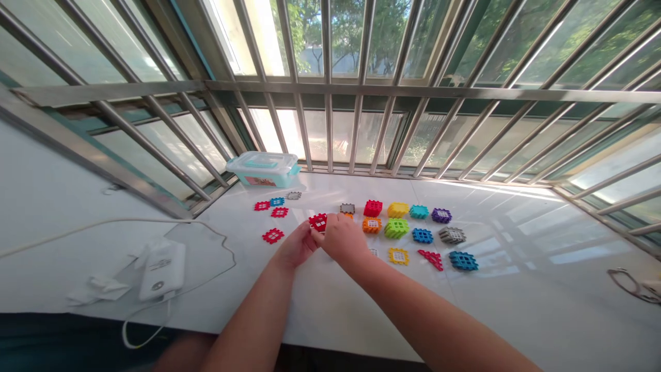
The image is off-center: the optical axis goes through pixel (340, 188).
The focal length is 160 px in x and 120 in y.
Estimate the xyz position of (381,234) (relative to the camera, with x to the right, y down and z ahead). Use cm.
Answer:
(12.8, 19.2, 50.2)

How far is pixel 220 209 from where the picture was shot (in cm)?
60.3

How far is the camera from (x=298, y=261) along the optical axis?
0.394m

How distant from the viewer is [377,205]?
0.526 meters

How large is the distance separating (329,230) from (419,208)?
36.7 cm

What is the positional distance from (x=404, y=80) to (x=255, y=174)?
641 mm

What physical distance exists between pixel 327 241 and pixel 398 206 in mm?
300

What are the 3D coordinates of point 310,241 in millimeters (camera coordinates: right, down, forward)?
(-81, 187, 432)

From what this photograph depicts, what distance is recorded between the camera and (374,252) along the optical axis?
447mm

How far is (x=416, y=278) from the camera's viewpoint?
396 millimetres

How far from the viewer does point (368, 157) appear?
12.375 ft

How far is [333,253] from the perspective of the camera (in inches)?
12.35

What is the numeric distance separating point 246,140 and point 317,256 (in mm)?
729

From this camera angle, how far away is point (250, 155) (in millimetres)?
682

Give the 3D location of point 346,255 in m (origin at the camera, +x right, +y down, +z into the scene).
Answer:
(0.011, 0.164, 0.297)

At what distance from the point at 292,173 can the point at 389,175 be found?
0.439m

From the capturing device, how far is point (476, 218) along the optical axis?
1.036 metres
